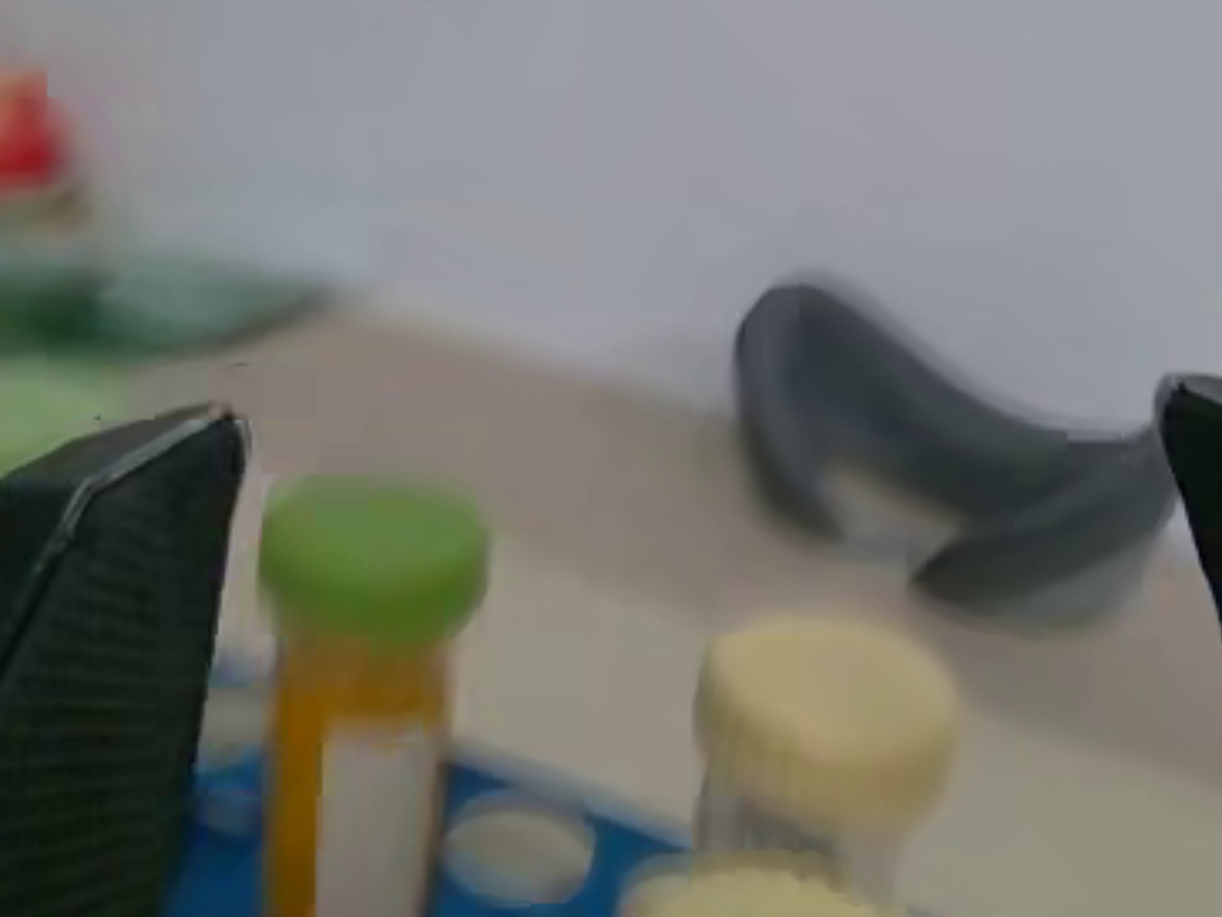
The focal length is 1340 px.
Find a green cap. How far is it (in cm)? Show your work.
Location: (370, 559)
Edges: (264, 545), (486, 577)
Apparent span = sqrt((486 - 264)^2 + (577 - 545)^2) = 224 px
Real span ≈ 3.2 cm
Depth = focal length * real span / apparent span = 1340 * 3.2 / 224 = 19.1 cm
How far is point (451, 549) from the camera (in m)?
0.190
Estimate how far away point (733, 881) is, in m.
0.122
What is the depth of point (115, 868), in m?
0.074
